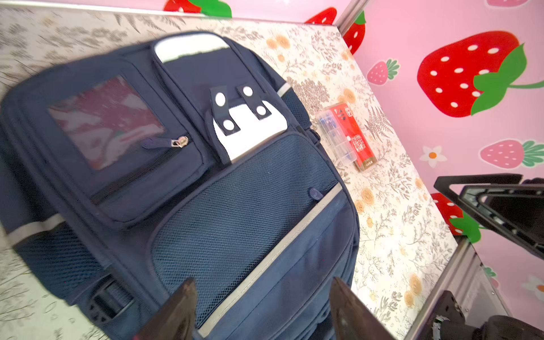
**What is the depth gap between the gripper fingertips and the bag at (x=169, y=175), along the approach direction only, in inches?**
5.3 in

**Measure the sideways offset of the bag from the jaws. [inches]**
left 4.2 in

